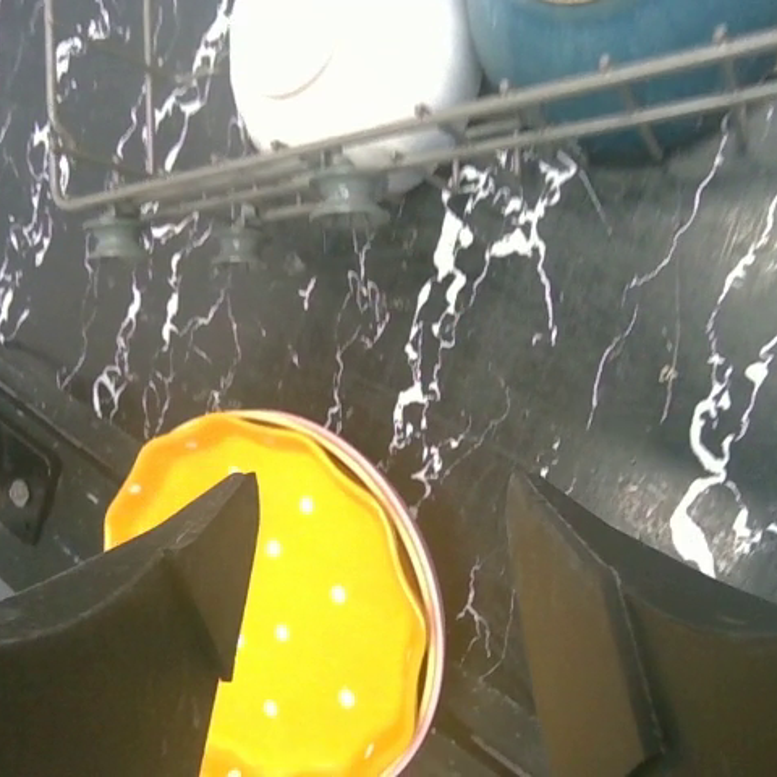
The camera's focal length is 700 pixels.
Test item: indicate whether the orange plate @ (x=316, y=708) is located left or right of the gripper.
=> left
Guess how far the teal bowl @ (x=544, y=39) is from the lens. [centimetres] Number only.
=> 22.8
Work out how far left or right the teal bowl @ (x=544, y=39) is from the claw. [centimetres]
=> right by 6.0
4.2 cm forward along the gripper axis — would that still leave it short of the orange plate @ (x=316, y=708)? True or false?
=> False
